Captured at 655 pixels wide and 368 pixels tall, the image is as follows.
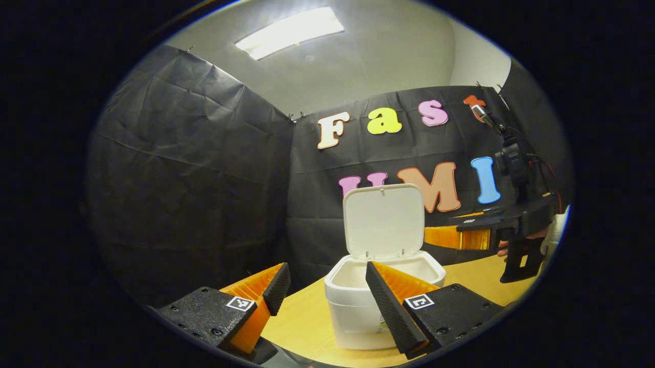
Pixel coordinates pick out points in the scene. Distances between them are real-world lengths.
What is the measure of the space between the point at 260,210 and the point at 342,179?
0.529m

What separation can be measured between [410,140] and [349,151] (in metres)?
0.385

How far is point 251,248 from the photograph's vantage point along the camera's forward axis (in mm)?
718

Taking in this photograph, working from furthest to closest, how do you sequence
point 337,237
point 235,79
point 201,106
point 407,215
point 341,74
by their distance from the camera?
1. point 341,74
2. point 337,237
3. point 235,79
4. point 201,106
5. point 407,215

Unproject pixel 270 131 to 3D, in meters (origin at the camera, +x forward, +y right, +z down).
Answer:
(0.935, -0.361, -0.394)

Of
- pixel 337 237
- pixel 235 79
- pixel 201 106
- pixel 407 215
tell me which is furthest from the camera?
pixel 337 237

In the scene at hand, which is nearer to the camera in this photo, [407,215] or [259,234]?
[407,215]

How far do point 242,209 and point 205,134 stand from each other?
17.07 inches

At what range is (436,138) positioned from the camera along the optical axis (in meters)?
0.744

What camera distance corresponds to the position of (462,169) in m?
0.656

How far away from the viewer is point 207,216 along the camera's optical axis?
0.508 meters

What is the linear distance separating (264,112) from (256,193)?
1.871 feet

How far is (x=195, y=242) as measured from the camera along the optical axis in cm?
42.9

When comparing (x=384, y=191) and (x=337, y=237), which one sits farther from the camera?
(x=337, y=237)

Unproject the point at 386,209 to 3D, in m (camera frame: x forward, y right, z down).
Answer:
(0.351, 0.135, 0.062)

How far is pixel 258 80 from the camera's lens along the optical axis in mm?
1581

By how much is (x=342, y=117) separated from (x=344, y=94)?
1.257 metres

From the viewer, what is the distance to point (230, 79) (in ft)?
1.785

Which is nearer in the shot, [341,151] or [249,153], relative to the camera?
[249,153]

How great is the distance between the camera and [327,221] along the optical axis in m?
0.997

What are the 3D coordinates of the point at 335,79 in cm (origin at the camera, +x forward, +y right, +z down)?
(166.4, 10.6, -155.1)

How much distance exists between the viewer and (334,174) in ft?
3.341

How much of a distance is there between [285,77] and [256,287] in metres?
2.291
